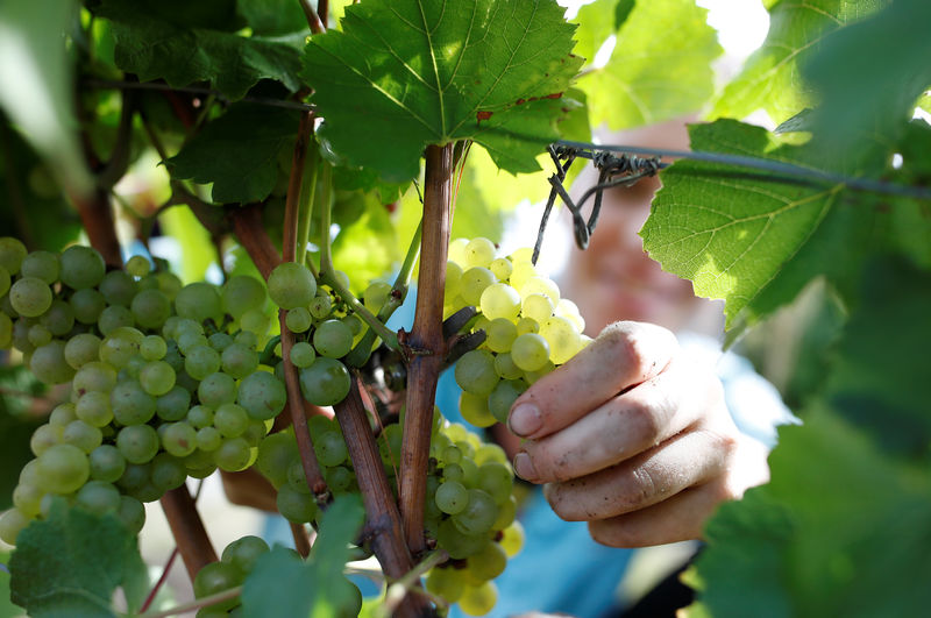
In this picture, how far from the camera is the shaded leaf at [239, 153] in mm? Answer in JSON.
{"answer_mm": 421}
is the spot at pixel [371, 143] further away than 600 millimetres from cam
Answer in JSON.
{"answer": false}
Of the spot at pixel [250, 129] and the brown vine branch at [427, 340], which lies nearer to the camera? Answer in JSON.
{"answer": "brown vine branch at [427, 340]"}
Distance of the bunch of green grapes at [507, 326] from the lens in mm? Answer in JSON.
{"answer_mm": 385}
